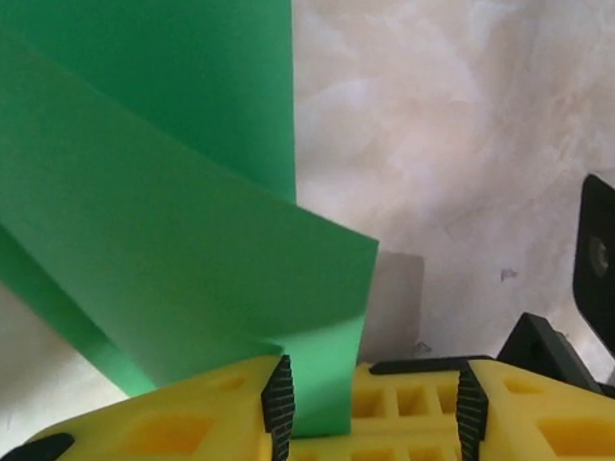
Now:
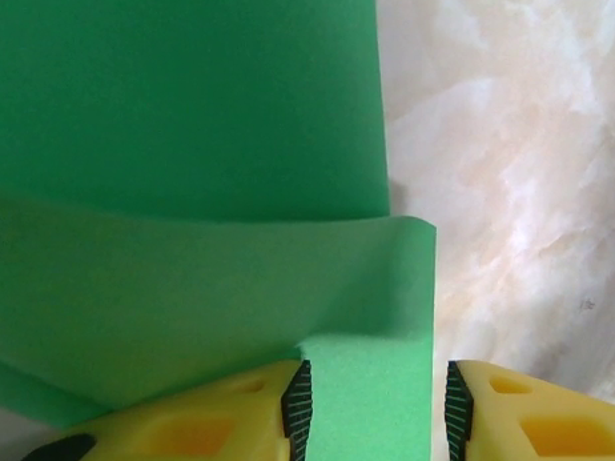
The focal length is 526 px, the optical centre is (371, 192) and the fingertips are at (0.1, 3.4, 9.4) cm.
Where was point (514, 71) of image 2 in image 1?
[387, 71]
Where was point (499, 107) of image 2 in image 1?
[377, 102]
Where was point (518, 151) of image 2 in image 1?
[404, 138]
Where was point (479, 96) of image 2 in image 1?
[355, 95]
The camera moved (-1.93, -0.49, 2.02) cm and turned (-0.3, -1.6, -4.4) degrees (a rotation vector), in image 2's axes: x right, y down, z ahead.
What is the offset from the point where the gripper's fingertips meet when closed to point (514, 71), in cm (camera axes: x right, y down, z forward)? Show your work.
In image 1: (387, 71)
Lens distortion: small
With the camera's turn undone = (387, 71) rotated by (0.3, 1.6, 4.4) degrees = (411, 70)
Parallax in x = 411 - 514 = -103 px
Pixels from centre = 411 - 371 = 40 px
Depth = (focal length · move right - pixels from centre · move ahead) / parallax = (526 · (-1.93) - 40 · 2.02) / (-103) = (-1015.18 - 80.8) / (-103) = -1095.98 / (-103) = 10.6 cm
Right of the camera = (x - centre x) · depth / focal length = (514 - 371) · 10.6 / 526 = 2.9 cm
Down from the camera = (y - centre y) · depth / focal length = (71 - 192) · 10.6 / 526 = -2.4 cm
From the fingertips = (right, down, depth) - fingertips = (2.9, -2.4, 10.6) - (0.1, 3.4, 9.4) = (2.8, -5.8, 1.2) cm
If I closed now, would that point be between the fingertips? no
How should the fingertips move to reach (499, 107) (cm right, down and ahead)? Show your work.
In image 1: (377, 102)
Lens distortion: small
With the camera's turn undone = (377, 102) rotated by (0.3, 1.6, 4.4) degrees = (399, 100)
Parallax in x = 399 - 499 = -100 px
Pixels from centre = 399 - 371 = 28 px
Depth = (focal length · move right - pixels from centre · move ahead) / parallax = (526 · (-1.93) - 28 · 2.02) / (-100) = (-1015.18 - 56.56) / (-100) = -1071.74 / (-100) = 10.7 cm
Right of the camera = (x - centre x) · depth / focal length = (499 - 371) · 10.7 / 526 = 2.6 cm
Down from the camera = (y - centre y) · depth / focal length = (107 - 192) · 10.7 / 526 = -1.7 cm
From the fingertips = (right, down, depth) - fingertips = (2.6, -1.7, 10.7) - (0.1, 3.4, 9.4) = (2.5, -5.1, 1.3) cm
If I closed now, would that point be between the fingertips? no
